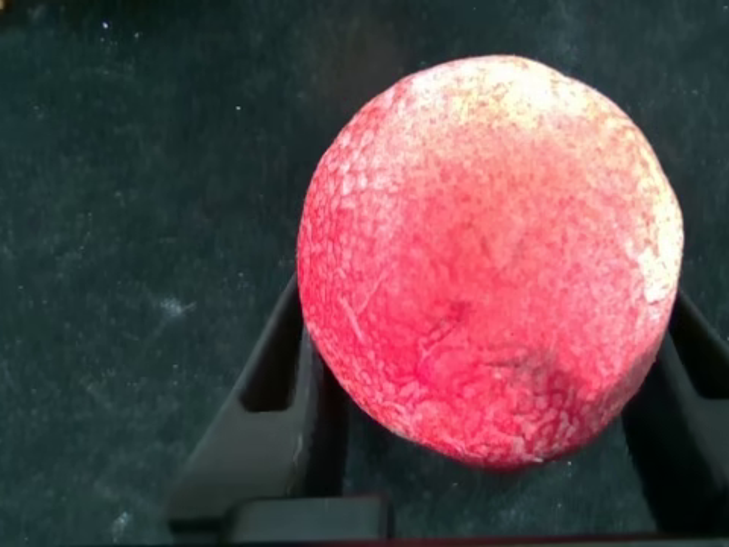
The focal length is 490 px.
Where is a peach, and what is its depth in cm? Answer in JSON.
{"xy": [489, 260], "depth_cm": 6.3}
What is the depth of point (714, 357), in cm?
7.9
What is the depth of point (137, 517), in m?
0.106
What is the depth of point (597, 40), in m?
0.127
